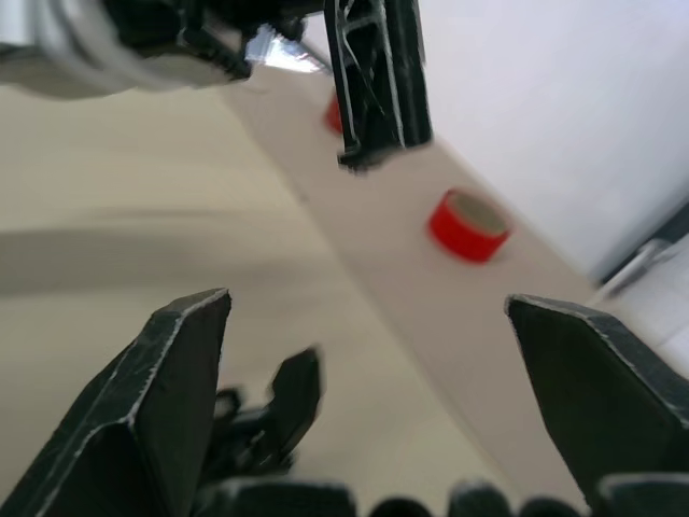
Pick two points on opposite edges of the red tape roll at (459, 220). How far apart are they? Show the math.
True size ~ 9.0 cm
Edges: (437, 207), (500, 246)
Size in pixels = sqrt((500 - 437)**2 + (246 - 207)**2) = 74 px
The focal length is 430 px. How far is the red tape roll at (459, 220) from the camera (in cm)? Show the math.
Depth = focal length * true size / size in pixels = 430 * 9.0 / 74 = 52.3 cm
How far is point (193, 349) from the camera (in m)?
0.077
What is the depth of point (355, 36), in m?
0.139
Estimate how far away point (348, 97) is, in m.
0.145
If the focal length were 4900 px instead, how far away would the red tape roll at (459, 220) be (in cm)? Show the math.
Depth = focal length * true size / size in pixels = 4900 * 9.0 / 74 = 595.9 cm
